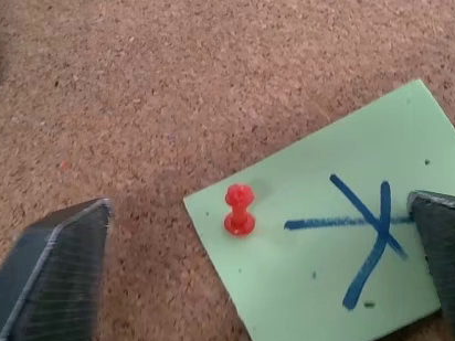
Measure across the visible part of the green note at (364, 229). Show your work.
Physical size: about 5.6 cm
Edge pixels: (315, 133), (412, 321)
Size in pixels = sqrt((412 - 315)^2 + (321 - 133)^2) = 212 px
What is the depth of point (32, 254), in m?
0.071
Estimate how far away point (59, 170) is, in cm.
12.8
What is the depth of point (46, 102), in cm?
14.3
